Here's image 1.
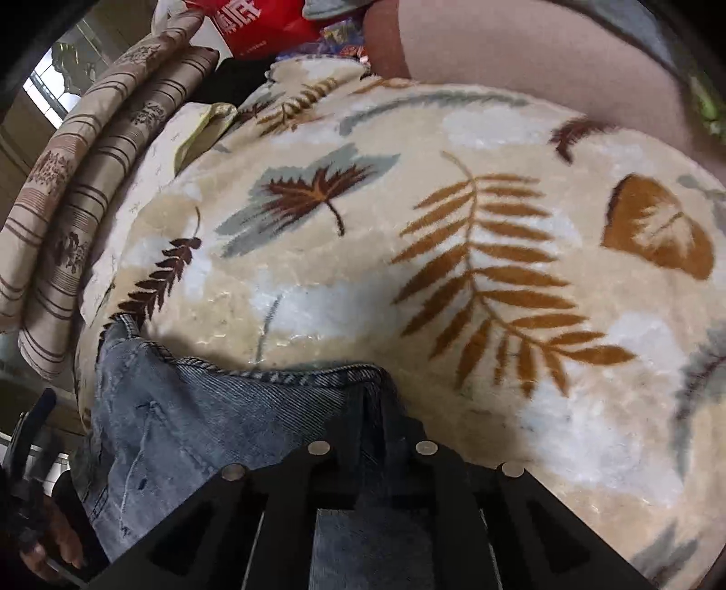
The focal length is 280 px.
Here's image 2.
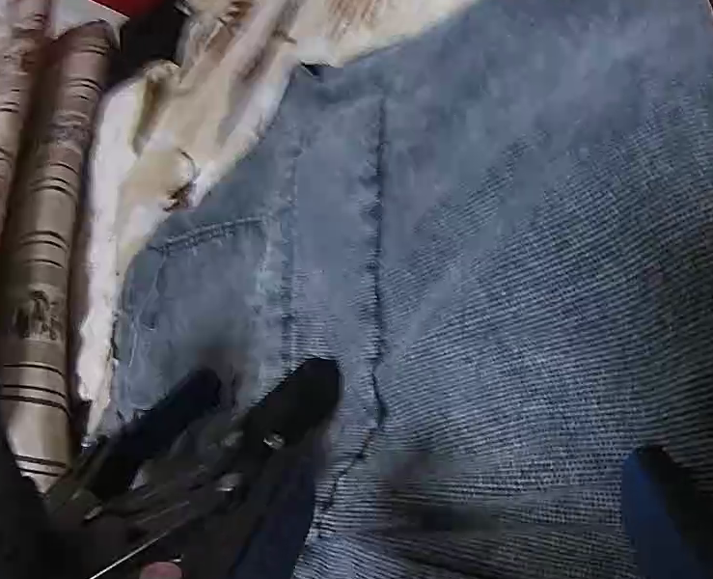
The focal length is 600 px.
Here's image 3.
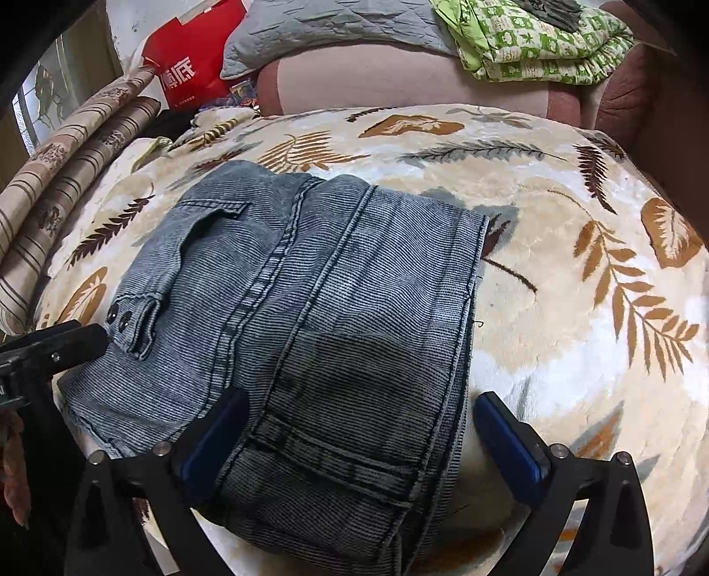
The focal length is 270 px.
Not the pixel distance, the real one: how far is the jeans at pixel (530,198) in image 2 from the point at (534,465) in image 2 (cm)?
About 6.5 centimetres.
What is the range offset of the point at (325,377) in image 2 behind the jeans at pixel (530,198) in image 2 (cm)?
The point at (325,377) in image 2 is 5.2 centimetres farther back.
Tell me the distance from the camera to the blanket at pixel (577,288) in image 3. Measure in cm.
13.0 centimetres from the camera.
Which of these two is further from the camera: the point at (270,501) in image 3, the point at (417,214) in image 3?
Looks like the point at (417,214) in image 3.
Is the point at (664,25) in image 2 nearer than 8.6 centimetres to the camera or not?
No
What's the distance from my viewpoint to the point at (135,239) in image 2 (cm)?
Maybe 53.2 centimetres.
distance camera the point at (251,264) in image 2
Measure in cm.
About 27.7 centimetres from the camera.
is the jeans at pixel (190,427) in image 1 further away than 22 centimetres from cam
No
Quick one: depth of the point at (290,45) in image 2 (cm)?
Roughly 42.0 centimetres.
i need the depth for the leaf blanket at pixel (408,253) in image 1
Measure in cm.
Around 16.7 centimetres.
